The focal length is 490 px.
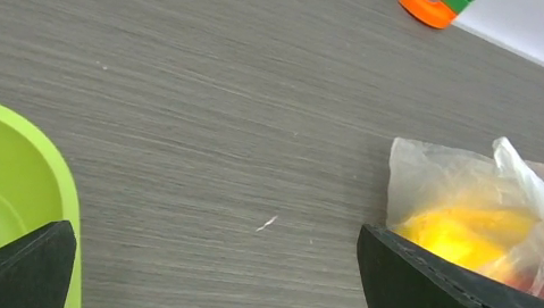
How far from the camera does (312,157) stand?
0.447 m

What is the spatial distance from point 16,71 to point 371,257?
0.298 m

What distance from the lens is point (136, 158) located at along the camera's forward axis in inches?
13.98

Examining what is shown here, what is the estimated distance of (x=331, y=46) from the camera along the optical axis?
52.7 centimetres

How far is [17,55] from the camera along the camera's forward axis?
1.113 feet

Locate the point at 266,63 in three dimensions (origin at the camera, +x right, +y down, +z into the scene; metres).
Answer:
(-0.007, -0.085, 0.467)

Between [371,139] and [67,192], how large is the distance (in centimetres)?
33.1

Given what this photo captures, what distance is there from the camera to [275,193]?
40.8 cm

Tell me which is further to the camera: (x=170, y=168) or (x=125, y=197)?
(x=170, y=168)

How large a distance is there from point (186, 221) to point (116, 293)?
7.4 centimetres

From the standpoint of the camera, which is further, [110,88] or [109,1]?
[109,1]

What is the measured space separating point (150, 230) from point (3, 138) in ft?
0.412

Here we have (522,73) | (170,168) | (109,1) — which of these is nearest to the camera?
(170,168)

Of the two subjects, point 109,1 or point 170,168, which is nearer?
point 170,168

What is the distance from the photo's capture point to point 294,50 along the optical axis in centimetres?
49.5

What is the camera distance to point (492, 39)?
717mm

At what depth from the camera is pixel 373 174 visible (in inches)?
18.90

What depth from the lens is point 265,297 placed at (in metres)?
0.363

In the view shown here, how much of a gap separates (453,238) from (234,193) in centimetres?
17.3

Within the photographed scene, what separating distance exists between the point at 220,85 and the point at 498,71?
1.424ft

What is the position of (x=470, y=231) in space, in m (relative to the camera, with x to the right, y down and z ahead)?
(0.151, 0.060, 0.390)

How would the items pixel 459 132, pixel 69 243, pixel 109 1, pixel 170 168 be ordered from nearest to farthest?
1. pixel 69 243
2. pixel 170 168
3. pixel 109 1
4. pixel 459 132

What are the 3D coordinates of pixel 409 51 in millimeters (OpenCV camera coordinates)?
(159, -119, 597)
